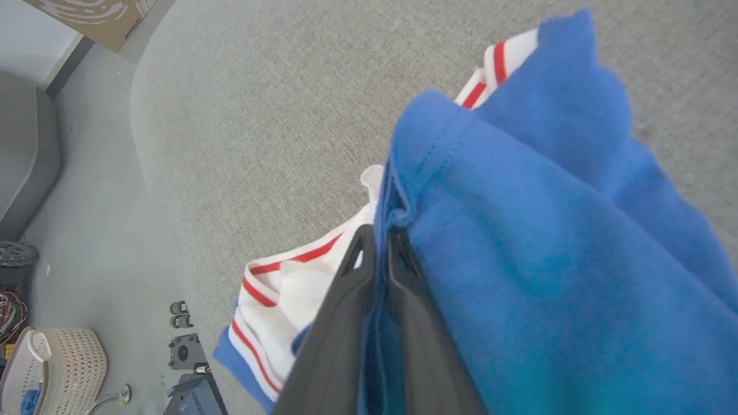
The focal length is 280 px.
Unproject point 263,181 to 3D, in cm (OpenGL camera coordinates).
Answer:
(-6.3, 1.4, -16.9)

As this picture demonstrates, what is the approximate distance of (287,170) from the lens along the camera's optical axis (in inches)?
6.37

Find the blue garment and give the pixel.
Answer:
(548, 230)

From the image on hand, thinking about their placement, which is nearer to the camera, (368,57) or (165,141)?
(368,57)

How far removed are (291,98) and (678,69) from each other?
17.5cm

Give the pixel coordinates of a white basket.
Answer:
(58,357)

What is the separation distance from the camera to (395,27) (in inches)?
5.87

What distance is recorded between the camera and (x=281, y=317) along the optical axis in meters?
0.136

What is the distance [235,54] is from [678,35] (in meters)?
0.238

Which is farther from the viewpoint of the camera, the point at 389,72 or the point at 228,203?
the point at 228,203

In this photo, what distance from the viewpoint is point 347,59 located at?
159mm

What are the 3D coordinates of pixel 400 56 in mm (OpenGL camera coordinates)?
(16, 76, -144)

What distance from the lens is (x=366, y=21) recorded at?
15.8 cm

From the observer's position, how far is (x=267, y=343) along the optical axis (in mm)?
130

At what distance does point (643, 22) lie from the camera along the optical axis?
103 mm

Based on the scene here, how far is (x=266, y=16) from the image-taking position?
19.5 centimetres

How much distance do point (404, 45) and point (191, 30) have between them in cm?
19.7

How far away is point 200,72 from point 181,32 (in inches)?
2.28
